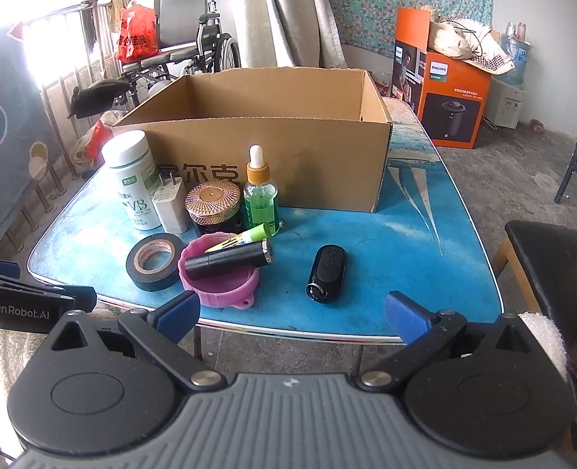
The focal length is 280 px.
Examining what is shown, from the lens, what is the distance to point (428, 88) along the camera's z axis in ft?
3.910

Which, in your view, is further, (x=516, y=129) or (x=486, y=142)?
(x=516, y=129)

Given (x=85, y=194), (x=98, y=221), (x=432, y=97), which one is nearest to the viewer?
(x=98, y=221)

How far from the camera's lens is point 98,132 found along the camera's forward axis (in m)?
1.163

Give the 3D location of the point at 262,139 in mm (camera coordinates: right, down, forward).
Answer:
(-26, -95, 279)

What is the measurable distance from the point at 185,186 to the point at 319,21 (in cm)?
133.7

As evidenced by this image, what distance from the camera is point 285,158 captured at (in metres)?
0.294

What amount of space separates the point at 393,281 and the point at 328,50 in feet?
4.764

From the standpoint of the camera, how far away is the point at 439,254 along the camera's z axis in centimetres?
28.6

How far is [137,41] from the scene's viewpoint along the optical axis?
1.097m

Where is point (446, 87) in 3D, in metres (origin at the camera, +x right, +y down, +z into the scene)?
(0.796, -0.739, 1.172)

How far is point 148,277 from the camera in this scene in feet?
0.850

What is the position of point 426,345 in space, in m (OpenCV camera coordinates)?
(0.036, 0.030, 0.067)

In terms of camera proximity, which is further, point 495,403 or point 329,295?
point 329,295

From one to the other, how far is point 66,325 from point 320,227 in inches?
10.89

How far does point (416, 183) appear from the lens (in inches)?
14.88

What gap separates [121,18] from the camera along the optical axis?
1012 mm

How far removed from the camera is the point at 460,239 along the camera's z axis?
30.0cm

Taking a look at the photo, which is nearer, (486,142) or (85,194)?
(85,194)

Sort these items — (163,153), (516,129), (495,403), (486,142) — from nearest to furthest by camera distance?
(495,403)
(163,153)
(486,142)
(516,129)

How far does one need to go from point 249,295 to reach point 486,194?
4.268 ft

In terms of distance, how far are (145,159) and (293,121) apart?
0.159m
